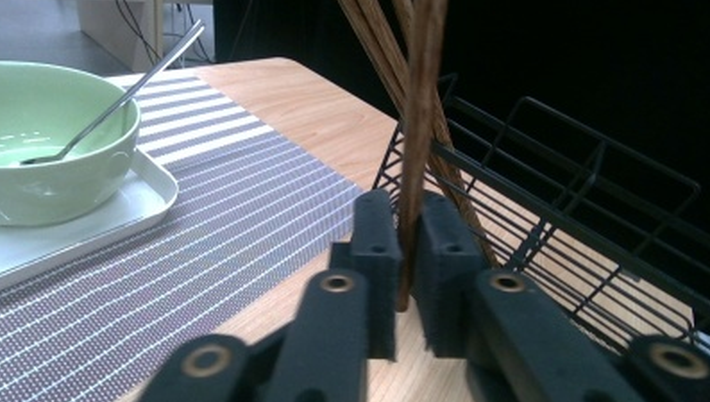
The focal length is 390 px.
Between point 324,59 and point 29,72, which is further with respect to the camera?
point 324,59

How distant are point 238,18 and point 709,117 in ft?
4.256

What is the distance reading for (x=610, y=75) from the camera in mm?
677

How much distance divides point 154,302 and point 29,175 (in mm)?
93

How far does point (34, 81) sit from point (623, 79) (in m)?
0.806

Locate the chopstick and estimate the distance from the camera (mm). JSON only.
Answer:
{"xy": [419, 120], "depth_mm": 81}

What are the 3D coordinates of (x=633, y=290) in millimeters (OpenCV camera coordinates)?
(271, 87, 371)

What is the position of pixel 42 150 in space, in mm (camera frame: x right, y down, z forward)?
(-218, -35, 271)

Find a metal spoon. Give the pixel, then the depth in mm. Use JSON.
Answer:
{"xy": [149, 77], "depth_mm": 274}

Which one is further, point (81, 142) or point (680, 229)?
point (81, 142)

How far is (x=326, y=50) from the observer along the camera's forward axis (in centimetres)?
136.9

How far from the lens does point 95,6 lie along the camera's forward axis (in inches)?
60.53

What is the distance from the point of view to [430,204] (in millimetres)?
96

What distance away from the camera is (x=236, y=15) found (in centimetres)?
131.9

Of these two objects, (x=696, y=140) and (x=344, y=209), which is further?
(x=696, y=140)

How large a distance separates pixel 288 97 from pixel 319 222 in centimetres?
22.7

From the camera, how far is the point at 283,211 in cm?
32.5

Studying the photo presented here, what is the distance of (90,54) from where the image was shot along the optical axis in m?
1.576

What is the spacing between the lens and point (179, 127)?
372mm
